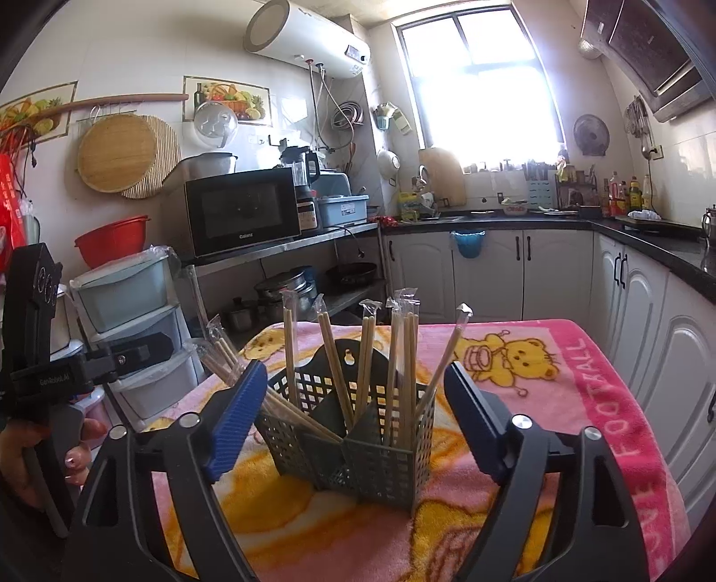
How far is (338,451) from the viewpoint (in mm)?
213

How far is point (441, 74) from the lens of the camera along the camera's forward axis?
1.642 metres

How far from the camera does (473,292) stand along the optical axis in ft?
4.815

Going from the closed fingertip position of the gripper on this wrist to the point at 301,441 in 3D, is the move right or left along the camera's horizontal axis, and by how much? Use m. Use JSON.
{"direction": "left", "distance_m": 0.052}

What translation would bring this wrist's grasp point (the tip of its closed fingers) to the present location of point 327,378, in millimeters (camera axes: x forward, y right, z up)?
(162, -32, -56)

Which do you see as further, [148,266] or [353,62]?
[353,62]

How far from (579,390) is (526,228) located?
3.785 feet

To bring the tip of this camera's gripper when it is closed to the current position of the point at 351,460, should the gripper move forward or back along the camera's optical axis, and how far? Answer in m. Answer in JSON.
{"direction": "forward", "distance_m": 0.081}

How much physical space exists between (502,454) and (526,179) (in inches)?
80.06

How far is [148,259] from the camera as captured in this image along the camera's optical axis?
0.620 metres

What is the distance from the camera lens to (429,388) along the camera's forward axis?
22.6 cm

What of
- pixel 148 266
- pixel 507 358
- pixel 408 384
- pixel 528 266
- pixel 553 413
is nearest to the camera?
pixel 408 384

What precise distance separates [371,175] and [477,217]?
81.8 centimetres

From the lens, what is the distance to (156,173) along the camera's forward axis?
85.3 cm

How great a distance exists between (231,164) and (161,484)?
3.170 ft

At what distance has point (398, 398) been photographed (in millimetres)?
253

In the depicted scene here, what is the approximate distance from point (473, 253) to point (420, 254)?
13.10 inches

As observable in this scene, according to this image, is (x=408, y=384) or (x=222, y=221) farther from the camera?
(x=222, y=221)

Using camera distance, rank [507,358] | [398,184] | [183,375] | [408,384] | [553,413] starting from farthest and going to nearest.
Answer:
[398,184] → [183,375] → [507,358] → [553,413] → [408,384]

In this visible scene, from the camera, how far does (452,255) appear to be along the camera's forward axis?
1471mm

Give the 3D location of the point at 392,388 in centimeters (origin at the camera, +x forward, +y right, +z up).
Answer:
(23.9, 3.4, -8.5)

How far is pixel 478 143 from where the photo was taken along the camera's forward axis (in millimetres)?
1701

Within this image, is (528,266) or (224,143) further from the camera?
(528,266)

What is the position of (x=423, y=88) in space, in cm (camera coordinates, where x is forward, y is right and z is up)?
(177.6, 57.0, 172.3)

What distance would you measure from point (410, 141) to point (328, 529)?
2.266 meters

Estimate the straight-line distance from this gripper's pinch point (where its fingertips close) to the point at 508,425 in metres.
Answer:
0.075

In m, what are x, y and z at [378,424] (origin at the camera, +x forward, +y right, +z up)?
(0.270, 0.025, -0.139)
